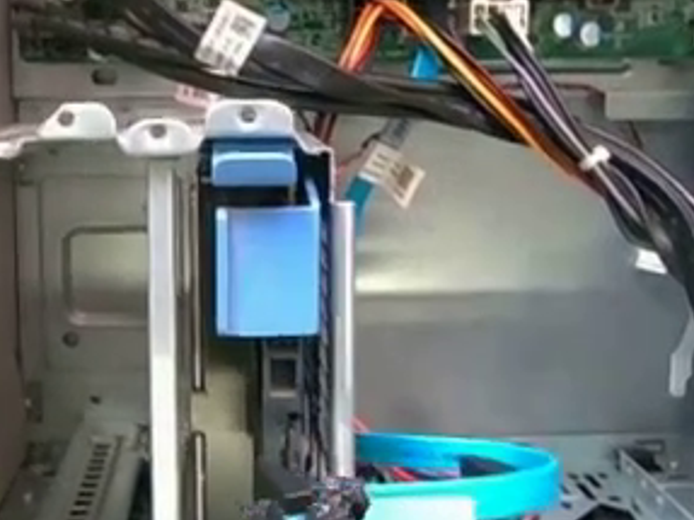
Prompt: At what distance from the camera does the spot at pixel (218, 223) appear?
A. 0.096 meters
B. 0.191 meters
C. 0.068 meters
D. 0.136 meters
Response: B

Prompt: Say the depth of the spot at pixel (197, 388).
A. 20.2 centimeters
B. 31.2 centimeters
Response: A

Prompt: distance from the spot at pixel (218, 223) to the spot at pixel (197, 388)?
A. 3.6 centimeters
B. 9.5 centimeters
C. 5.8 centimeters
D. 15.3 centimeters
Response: A

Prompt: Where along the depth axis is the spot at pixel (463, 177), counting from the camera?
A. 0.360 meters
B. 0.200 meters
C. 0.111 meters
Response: A

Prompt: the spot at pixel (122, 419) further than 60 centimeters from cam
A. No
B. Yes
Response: A

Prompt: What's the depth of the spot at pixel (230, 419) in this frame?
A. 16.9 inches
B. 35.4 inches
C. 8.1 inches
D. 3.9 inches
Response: C

